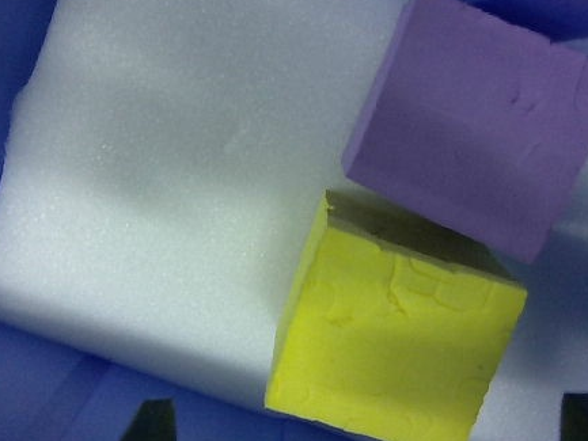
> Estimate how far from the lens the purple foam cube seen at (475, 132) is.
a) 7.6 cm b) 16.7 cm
b)
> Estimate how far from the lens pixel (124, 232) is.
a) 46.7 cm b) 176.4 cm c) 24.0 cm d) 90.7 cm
c)
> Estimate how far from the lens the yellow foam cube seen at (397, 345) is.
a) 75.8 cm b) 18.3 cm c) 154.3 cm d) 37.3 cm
b)
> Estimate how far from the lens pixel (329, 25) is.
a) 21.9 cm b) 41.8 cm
a)
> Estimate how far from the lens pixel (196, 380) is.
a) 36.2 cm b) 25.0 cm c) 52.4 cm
b)
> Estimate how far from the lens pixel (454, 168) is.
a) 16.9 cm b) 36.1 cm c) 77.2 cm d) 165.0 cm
a)
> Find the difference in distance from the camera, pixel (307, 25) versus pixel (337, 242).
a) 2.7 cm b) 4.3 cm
b)
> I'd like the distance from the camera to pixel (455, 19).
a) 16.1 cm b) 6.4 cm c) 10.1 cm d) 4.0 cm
a)
